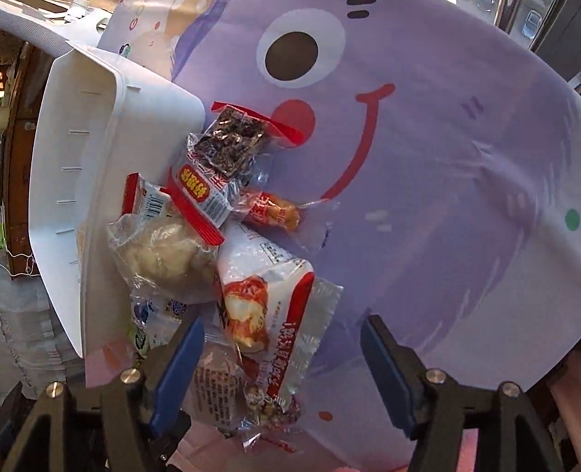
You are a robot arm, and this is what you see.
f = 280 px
How far away does the surface at (386, 96) sit from the point where this was shot? -> 14 centimetres
At what distance from the camera does the surface at (280, 356) appear? -> 14 centimetres
Could you estimate how far the surface at (72, 322) is from the camera? -> 27 centimetres
